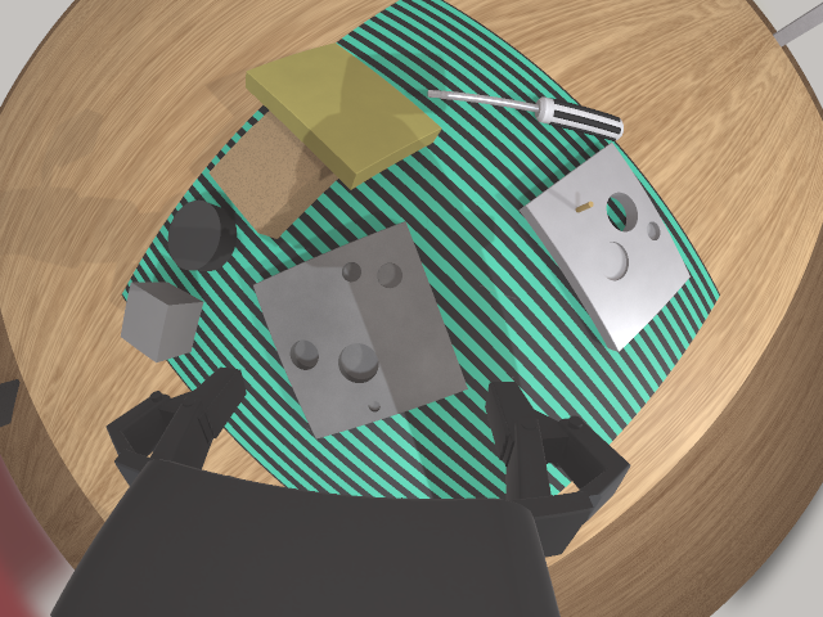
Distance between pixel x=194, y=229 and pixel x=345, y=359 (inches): 6
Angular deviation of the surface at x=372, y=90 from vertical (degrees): 61
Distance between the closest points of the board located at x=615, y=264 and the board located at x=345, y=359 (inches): 3
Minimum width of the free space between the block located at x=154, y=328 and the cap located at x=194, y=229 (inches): 1
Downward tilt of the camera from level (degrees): 86
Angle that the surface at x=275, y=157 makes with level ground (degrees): 0
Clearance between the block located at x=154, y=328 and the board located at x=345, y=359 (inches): 2
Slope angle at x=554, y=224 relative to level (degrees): 0
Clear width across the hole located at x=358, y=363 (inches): 1
